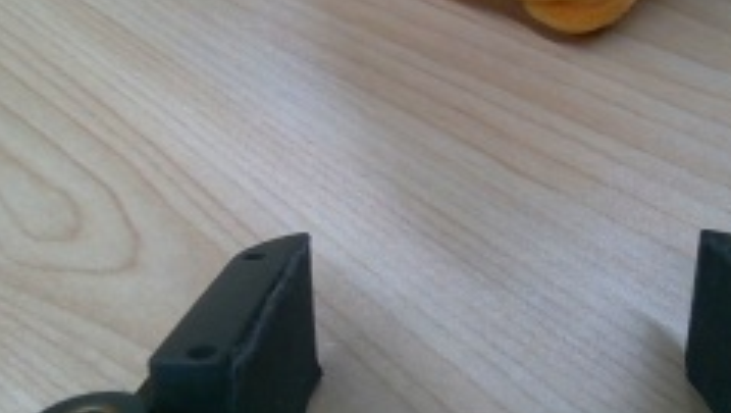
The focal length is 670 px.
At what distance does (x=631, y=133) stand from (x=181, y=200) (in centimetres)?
8.9

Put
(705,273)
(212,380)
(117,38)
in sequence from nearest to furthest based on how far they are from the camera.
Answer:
(212,380) < (705,273) < (117,38)

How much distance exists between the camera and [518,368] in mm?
106

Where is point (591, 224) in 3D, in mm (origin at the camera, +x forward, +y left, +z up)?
(118, -42, -3)

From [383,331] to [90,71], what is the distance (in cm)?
8.9

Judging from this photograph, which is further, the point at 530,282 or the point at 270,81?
the point at 270,81

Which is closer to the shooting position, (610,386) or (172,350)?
(172,350)

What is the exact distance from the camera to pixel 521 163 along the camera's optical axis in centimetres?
12.8

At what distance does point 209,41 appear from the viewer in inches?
6.07

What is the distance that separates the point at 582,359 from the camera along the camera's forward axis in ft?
0.345

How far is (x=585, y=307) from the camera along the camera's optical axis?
4.33 inches

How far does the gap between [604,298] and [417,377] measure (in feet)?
0.115

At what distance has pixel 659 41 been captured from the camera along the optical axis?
0.142 metres

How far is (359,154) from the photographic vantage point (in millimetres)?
133

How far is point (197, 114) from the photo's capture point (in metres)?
0.143

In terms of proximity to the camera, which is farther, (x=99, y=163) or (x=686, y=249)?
(x=99, y=163)

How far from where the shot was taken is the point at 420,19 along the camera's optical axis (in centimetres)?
15.2

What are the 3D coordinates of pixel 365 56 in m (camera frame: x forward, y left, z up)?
(0.147, 0.000, 0.033)

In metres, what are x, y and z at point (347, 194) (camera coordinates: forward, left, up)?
(0.128, 0.003, 0.002)

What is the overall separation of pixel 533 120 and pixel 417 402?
2.44 inches

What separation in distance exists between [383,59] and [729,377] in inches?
3.79

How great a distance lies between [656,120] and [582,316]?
4.7 cm

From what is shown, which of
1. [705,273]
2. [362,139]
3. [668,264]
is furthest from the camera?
[362,139]
